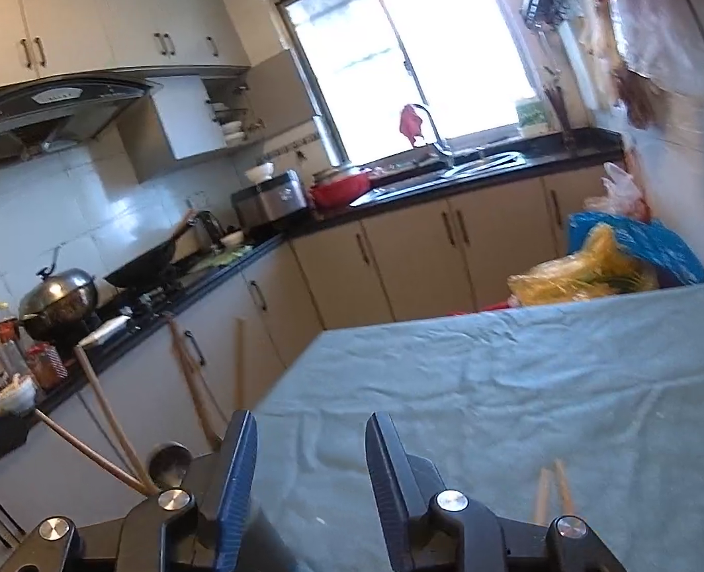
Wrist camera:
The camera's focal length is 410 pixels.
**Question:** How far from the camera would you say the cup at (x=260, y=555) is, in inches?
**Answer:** 9.6 in.

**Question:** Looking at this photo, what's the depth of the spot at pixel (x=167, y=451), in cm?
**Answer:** 27.0 cm.

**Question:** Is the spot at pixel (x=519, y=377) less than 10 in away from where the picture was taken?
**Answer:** No.

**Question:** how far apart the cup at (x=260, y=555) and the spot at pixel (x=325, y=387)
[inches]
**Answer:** 12.4 in.

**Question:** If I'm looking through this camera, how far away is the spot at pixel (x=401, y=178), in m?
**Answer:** 1.981 m.

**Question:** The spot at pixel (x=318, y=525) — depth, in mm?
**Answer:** 323 mm.

